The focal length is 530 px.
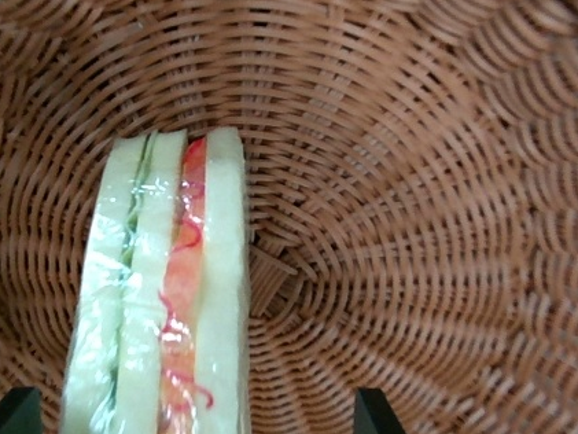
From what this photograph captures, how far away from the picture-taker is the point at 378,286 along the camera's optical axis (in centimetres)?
21.8

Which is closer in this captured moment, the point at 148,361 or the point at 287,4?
the point at 148,361

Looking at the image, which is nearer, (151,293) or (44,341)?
(151,293)

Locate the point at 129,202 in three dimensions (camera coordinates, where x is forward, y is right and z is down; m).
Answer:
(0.165, -0.050, -0.005)

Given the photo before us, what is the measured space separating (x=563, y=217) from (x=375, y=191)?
2.60 inches

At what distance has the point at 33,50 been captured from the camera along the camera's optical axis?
178 mm

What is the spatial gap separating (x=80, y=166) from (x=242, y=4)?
0.09 m

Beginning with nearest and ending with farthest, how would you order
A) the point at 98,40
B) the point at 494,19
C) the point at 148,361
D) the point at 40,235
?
the point at 148,361, the point at 494,19, the point at 98,40, the point at 40,235

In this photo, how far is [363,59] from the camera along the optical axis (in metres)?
0.19

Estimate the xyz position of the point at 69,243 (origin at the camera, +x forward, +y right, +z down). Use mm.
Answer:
(208, -89, 11)

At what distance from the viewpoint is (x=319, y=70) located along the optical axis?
189mm

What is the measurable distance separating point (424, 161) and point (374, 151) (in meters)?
0.02

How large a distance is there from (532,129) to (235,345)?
12.4 centimetres

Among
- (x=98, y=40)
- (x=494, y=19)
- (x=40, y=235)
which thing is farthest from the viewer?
(x=40, y=235)

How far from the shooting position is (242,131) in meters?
0.20

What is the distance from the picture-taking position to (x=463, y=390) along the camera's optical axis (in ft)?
0.76

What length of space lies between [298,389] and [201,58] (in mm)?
144

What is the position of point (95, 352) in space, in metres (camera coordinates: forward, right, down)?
(0.146, -0.055, 0.038)

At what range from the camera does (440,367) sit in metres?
0.23

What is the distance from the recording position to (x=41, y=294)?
8.50 inches

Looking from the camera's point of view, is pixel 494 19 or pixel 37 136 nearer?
pixel 494 19

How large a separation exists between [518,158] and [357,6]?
0.260 ft

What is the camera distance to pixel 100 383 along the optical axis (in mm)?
142
